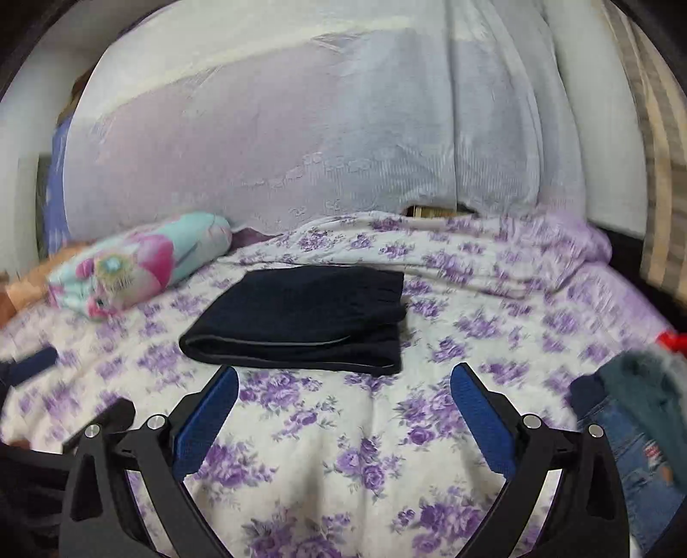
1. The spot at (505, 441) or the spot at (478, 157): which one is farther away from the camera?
the spot at (478, 157)
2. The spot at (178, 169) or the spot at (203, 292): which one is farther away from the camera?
the spot at (178, 169)
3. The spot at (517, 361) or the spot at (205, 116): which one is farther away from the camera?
the spot at (205, 116)
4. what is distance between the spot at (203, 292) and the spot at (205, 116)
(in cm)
~52.4 centimetres
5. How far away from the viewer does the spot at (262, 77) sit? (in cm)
~51.2 centimetres
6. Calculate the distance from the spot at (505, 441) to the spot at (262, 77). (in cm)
~82.2 centimetres
